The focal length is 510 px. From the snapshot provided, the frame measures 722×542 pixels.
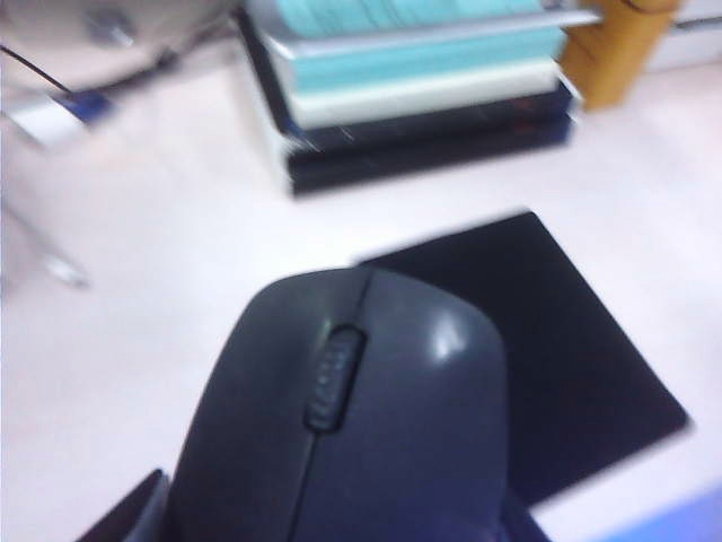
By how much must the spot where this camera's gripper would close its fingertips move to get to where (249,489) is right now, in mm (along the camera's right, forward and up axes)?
(-10, -11, 3)

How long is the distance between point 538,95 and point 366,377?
467mm

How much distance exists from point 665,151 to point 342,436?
0.566 meters

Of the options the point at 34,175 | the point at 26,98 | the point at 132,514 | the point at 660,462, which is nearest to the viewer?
the point at 132,514

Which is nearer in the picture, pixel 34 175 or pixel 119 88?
pixel 34 175

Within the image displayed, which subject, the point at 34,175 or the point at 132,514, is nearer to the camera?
the point at 132,514

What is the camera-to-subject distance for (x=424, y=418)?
8.5 centimetres

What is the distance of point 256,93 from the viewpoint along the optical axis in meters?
0.482

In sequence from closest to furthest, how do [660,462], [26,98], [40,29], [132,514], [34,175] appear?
[132,514]
[660,462]
[34,175]
[26,98]
[40,29]

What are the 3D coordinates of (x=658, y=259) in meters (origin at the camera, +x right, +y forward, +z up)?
(0.252, 0.452, 0.012)

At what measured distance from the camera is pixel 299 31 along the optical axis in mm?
423

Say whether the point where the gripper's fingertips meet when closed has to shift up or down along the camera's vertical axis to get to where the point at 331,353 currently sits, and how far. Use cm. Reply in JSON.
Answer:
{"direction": "up", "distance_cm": 2.3}

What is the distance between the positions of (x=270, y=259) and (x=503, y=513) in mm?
346

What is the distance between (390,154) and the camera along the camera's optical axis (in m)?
0.453

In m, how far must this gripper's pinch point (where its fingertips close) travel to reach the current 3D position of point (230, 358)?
0.028

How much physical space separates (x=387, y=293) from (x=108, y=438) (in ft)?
0.975

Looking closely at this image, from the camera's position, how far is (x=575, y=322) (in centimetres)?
40.6

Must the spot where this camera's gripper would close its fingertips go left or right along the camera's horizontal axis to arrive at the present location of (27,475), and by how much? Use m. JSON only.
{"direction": "left", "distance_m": 0.195}

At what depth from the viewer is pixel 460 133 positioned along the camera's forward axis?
0.472 metres

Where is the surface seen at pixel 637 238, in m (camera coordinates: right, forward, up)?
(0.241, 0.463, 0.030)

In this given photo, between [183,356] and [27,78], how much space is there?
1.163ft

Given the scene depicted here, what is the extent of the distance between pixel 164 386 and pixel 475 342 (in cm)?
30.4

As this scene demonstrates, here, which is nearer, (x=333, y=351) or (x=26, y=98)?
(x=333, y=351)

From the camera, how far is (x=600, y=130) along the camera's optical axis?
54.4 centimetres

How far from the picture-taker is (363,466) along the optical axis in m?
0.082

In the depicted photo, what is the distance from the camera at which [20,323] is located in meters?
0.359

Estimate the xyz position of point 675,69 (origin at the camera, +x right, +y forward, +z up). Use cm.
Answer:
(36.8, 62.0, 24.5)
